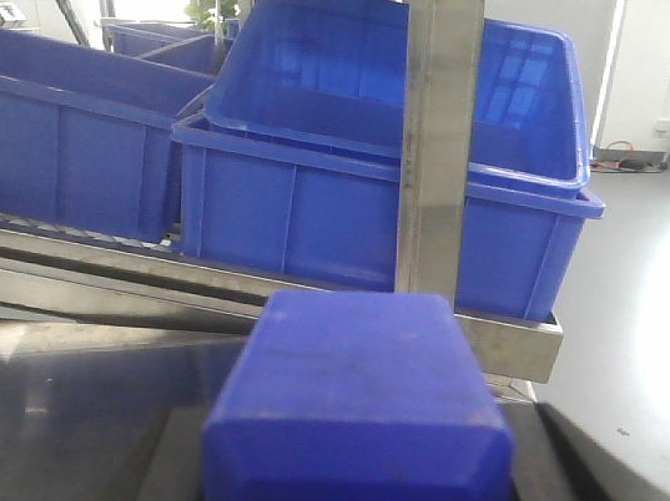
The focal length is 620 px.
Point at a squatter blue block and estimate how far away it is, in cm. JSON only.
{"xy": [357, 433], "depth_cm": 7.6}
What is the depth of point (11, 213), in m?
0.769
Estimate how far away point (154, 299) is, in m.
0.686
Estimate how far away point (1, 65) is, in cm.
94.4
